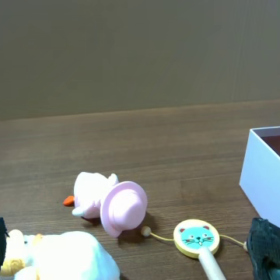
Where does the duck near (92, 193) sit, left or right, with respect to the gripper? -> left
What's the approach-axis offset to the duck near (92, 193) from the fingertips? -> 18.2 centimetres
